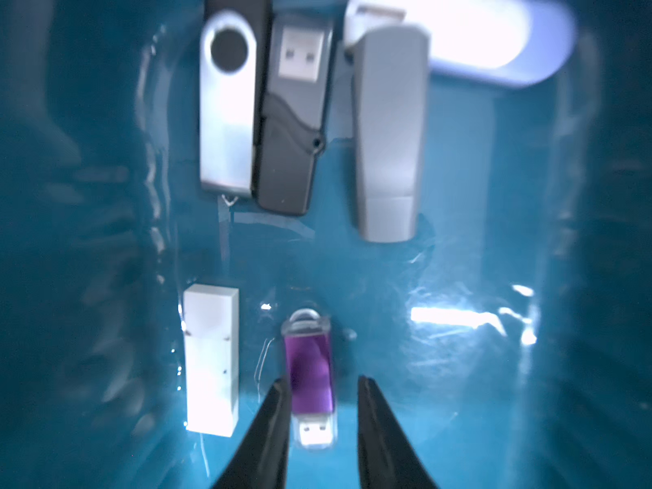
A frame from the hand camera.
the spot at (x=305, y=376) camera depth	9.9cm
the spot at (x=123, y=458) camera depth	9.6cm
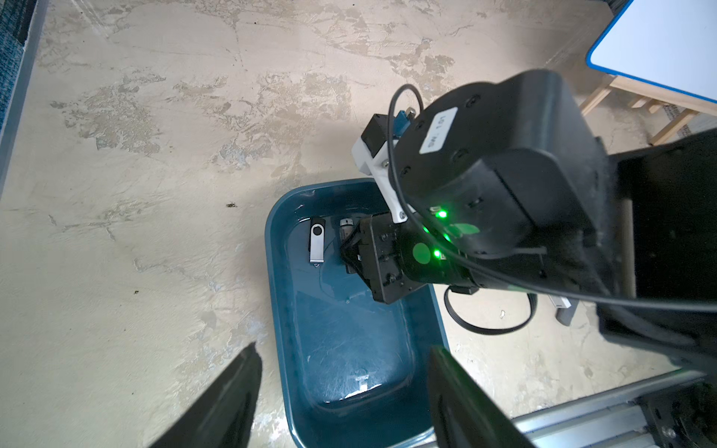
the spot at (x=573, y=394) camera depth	32.5cm
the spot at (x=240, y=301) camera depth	28.8cm
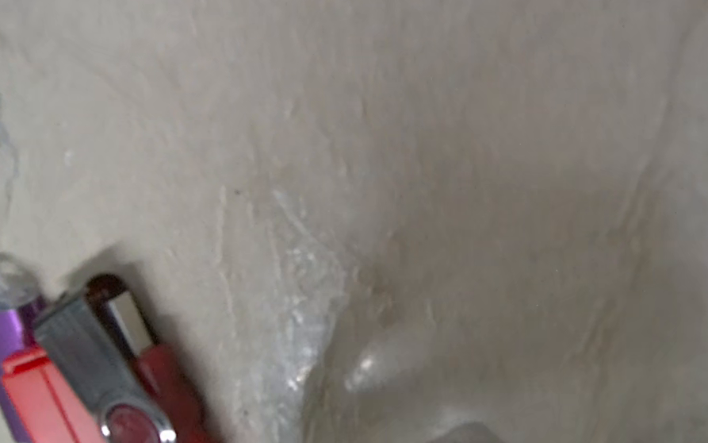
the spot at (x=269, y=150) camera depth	9.3cm
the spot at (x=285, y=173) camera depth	9.3cm
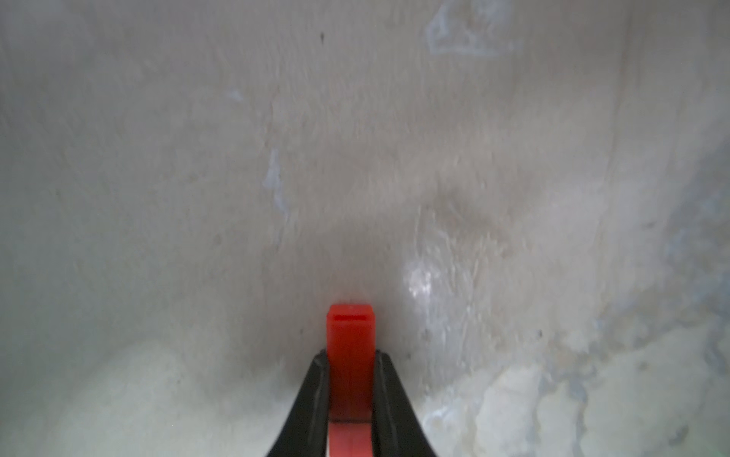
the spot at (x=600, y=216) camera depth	8.8cm
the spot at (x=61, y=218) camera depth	8.1cm
